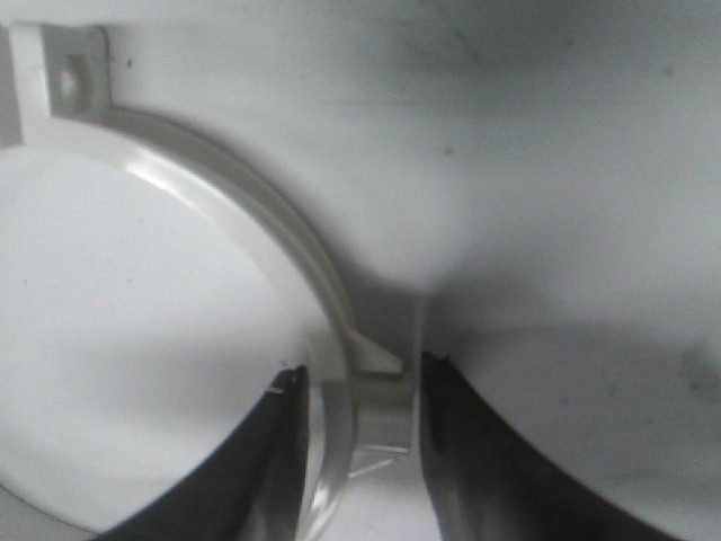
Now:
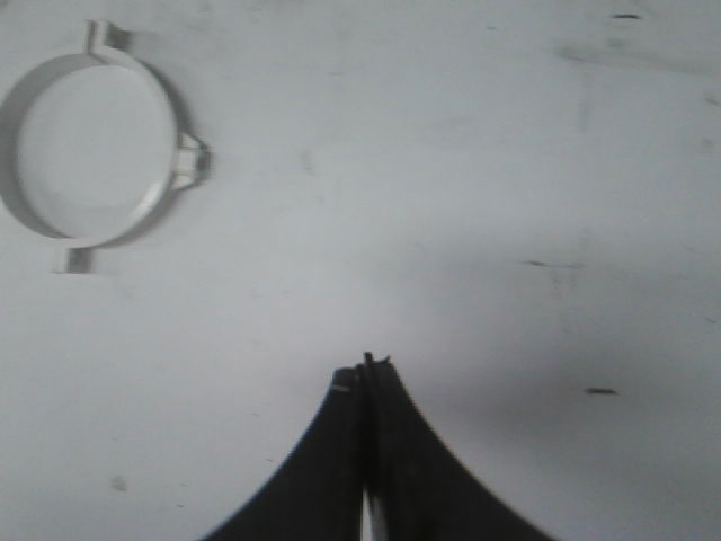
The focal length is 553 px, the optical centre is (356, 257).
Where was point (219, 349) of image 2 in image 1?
out of view
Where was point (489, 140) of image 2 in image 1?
out of view
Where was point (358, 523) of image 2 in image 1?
on the gripper
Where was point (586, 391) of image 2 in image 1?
out of view
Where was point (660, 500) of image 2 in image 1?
out of view
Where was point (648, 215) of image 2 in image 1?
out of view
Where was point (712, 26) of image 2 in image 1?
out of view
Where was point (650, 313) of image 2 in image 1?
out of view
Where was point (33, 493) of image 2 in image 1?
out of view
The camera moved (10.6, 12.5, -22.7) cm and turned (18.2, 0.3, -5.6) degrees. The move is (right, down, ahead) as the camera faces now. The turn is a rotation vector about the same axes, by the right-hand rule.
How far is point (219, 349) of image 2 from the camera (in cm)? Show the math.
Match in image 1: out of view, so can't triangulate
Depth by eye ~ 33.7 cm
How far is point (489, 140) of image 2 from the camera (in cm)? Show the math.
Match in image 1: out of view, so can't triangulate
Depth by eye ~ 32.1 cm
